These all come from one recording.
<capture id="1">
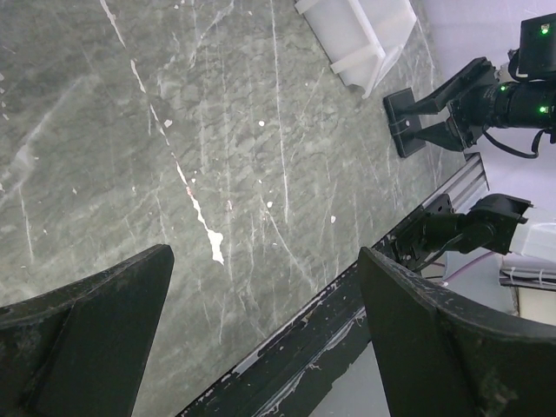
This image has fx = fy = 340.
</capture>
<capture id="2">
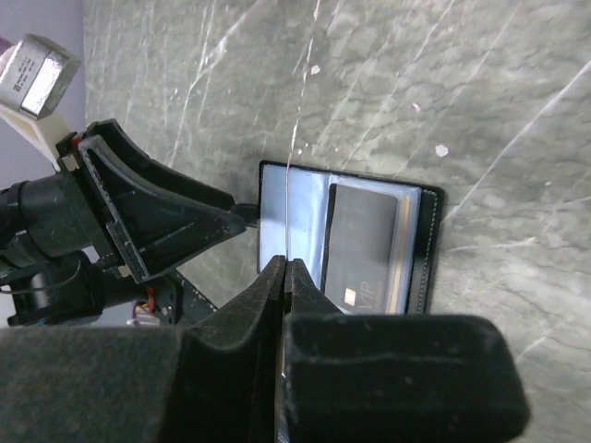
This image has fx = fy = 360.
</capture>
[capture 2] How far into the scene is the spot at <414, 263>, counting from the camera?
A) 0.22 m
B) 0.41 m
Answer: A)
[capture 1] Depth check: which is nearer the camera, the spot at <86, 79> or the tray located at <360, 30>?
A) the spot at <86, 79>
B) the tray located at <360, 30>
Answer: A)
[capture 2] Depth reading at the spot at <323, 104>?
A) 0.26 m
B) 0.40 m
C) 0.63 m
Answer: A)
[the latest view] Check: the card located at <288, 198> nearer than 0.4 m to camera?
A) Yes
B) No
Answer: A)
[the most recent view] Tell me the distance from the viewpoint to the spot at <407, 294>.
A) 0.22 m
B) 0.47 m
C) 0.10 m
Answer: A)
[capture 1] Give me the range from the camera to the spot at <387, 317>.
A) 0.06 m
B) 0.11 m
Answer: B)
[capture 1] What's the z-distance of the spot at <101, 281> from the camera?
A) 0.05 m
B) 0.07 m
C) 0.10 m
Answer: C)
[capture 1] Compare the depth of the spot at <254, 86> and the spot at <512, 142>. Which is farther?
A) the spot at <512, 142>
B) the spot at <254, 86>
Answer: A)
